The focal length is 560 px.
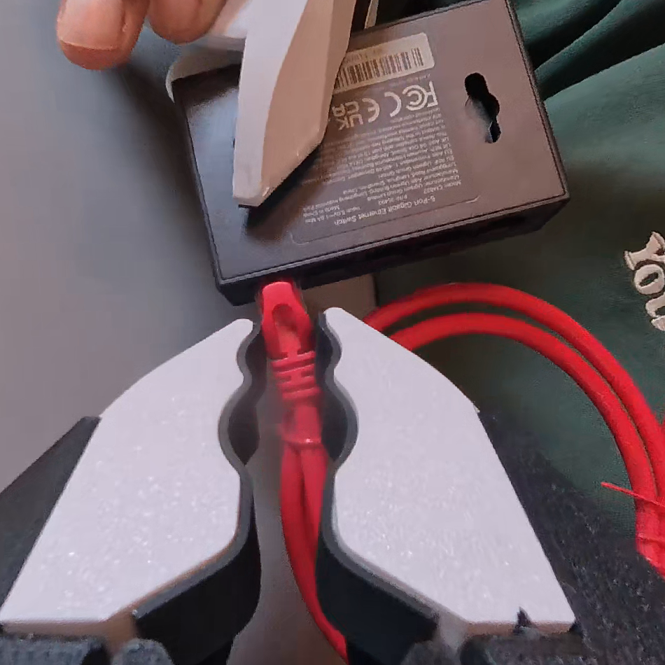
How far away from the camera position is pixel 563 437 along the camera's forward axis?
26.2cm

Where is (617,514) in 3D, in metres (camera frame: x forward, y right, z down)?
(0.246, 0.119, 0.078)

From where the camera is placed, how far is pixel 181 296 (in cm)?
19.4

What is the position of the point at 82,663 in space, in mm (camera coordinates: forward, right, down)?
(56, -27, 35)

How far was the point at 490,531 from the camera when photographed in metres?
0.075

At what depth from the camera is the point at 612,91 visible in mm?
296

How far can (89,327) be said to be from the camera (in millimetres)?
162

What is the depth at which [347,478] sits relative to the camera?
0.082 meters

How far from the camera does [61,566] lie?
0.215 ft

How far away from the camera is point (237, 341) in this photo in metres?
0.112

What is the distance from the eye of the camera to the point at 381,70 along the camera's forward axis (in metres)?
0.136
